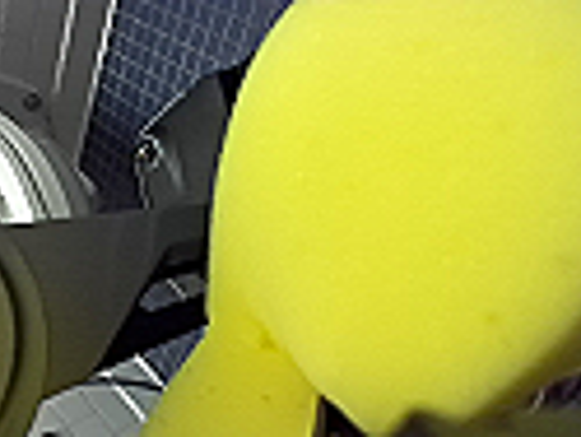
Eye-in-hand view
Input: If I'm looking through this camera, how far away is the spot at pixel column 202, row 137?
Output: approximately 62.8 cm
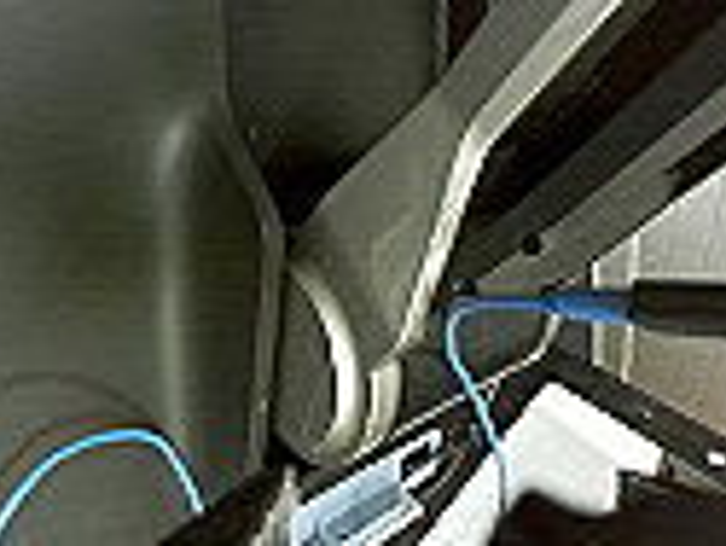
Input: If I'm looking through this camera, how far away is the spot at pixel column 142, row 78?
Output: approximately 21.8 cm
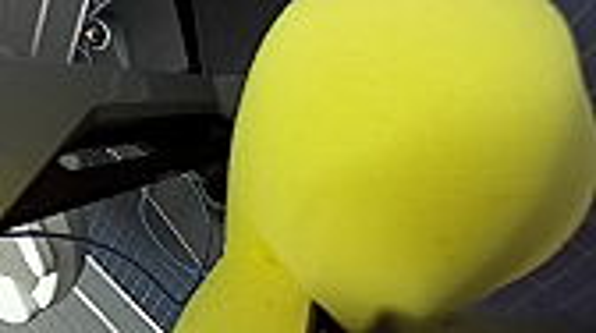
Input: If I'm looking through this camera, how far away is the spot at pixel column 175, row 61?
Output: approximately 50.5 cm
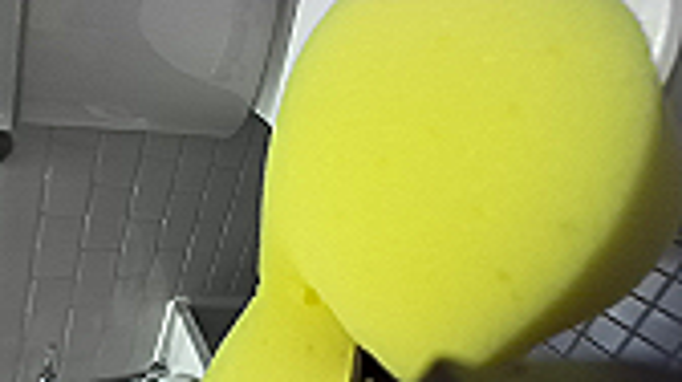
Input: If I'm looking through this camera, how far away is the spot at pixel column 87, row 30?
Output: approximately 49.1 cm
